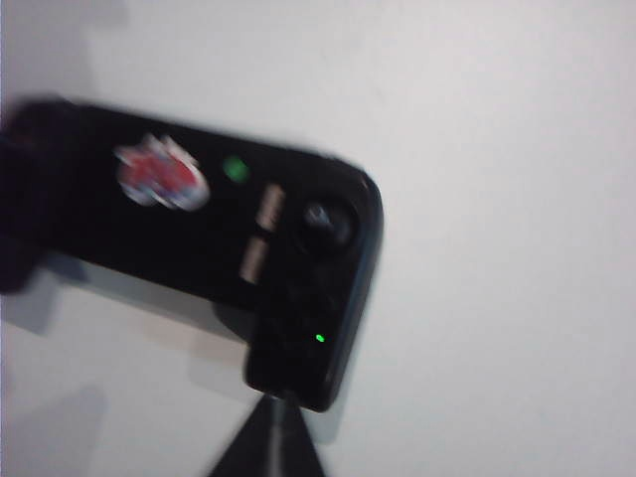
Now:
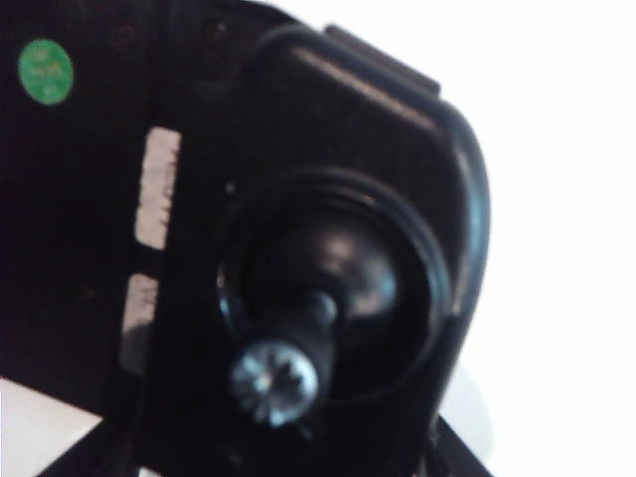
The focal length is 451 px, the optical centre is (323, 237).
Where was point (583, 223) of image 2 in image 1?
[441, 224]
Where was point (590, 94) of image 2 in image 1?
[437, 174]
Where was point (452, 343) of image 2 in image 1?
[376, 242]
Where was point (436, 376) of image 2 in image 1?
[371, 254]
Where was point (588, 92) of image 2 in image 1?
[436, 173]
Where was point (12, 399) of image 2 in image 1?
[158, 339]
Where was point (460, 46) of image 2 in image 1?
[387, 157]
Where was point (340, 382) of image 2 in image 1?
[337, 258]
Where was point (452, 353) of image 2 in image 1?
[376, 246]
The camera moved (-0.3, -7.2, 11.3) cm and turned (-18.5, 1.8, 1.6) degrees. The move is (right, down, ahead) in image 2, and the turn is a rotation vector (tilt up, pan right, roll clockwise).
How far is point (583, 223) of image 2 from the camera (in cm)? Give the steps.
Same point in image 1: (441, 224)
Lens distortion: small
Corrected for the turn = (441, 224) rotated by (18.5, -1.8, -1.6) degrees = (431, 69)
Parallax in y = 69 - 223 = -154 px
Pixels from centre = 69 - 237 = -168 px
Depth = (focal length * move down - pixels from centre * move ahead) / parallax = (451 * (-7.2) - (-168) * 11.3) / (-154) = (-3247.2 - (-1898.4)) / (-154) = -1348.8 / (-154) = 8.8 cm
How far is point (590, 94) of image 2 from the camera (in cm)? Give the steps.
Same point in image 1: (437, 174)
Lens distortion: small
Corrected for the turn = (437, 174) rotated by (18.5, -1.8, -1.6) degrees = (429, 10)
Parallax in x = 429 - 590 = -161 px
Pixels from centre = 429 - 323 = 106 px
Depth = (focal length * move right - pixels from centre * move ahead) / parallax = (451 * (-0.3) - 106 * 11.3) / (-161) = (-135.3 - 1197.8) / (-161) = -1333.1 / (-161) = 8.3 cm
